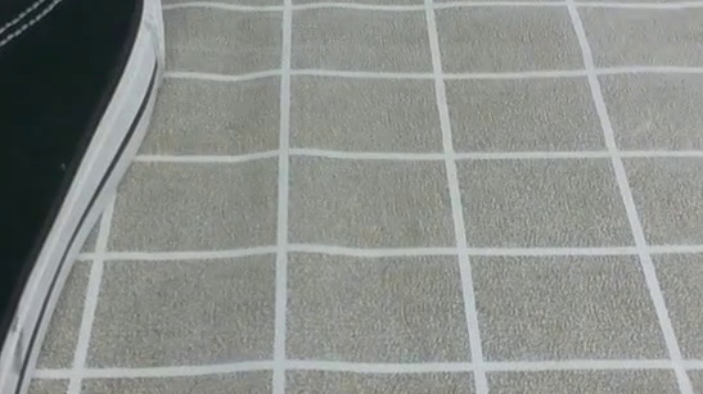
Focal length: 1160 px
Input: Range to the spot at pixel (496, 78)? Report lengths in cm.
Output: 36.7 centimeters.
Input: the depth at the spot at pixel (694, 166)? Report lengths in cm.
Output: 33.9 centimeters.
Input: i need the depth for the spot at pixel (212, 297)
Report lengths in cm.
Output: 29.0 centimeters.
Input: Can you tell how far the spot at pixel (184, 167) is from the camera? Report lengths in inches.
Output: 12.9 inches.
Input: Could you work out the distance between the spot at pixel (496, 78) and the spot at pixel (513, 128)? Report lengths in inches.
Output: 1.0 inches.
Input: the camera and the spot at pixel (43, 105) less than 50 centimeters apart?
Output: Yes.
